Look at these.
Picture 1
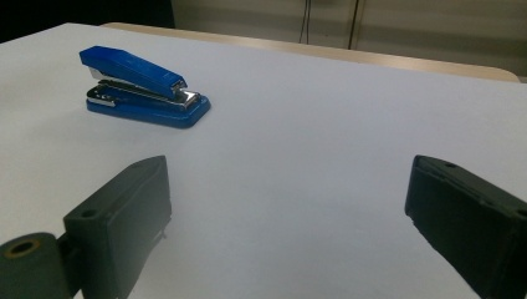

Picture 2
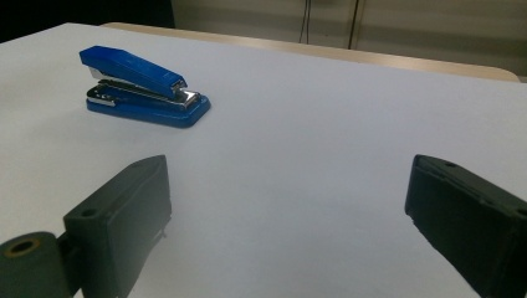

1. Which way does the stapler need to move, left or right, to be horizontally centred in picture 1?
Right.
